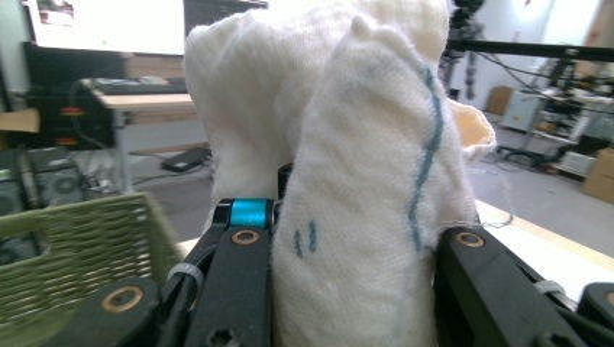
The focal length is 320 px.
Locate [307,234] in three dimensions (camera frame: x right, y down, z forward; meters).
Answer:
(0.000, 0.013, 0.066)

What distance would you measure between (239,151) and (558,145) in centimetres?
407.4

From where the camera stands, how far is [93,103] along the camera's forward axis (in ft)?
7.280

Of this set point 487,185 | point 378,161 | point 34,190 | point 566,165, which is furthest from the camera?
point 566,165

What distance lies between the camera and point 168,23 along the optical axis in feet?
6.563

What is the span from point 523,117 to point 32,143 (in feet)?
16.756

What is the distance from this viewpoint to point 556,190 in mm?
2589

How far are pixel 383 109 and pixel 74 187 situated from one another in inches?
66.18

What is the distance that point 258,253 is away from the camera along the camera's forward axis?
6.9cm

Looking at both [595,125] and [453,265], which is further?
[595,125]

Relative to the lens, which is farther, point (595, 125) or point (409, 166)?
point (595, 125)

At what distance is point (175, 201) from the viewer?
184.8 centimetres

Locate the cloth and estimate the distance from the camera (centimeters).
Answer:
(362,181), 6.6 centimeters

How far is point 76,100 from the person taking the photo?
216.1cm

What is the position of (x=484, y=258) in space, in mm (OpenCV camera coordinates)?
(37, 18, 66)

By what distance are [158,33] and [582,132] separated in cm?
380.3

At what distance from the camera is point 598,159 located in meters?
2.480

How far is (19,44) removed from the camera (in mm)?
2158
